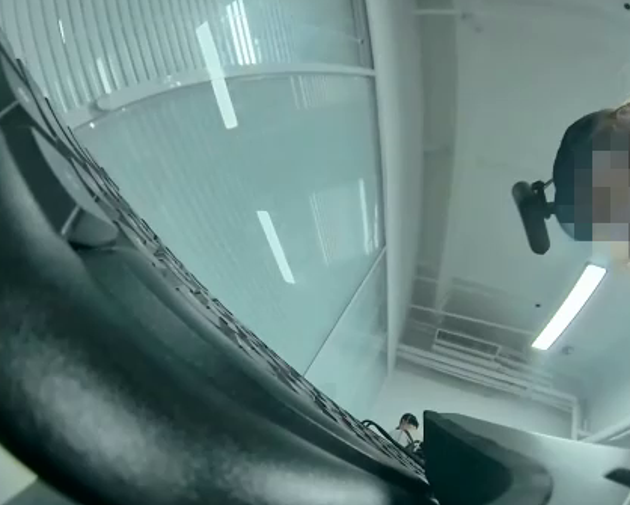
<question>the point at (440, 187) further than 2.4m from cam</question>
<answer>Nope</answer>
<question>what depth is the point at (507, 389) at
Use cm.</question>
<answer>Approximately 190.8cm</answer>
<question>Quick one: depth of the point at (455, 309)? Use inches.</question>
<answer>Approximately 92.2in</answer>
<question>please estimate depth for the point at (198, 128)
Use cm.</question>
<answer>Approximately 46.0cm</answer>
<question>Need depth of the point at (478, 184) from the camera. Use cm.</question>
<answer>Approximately 155.6cm</answer>
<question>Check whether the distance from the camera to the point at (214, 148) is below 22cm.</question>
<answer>Nope</answer>
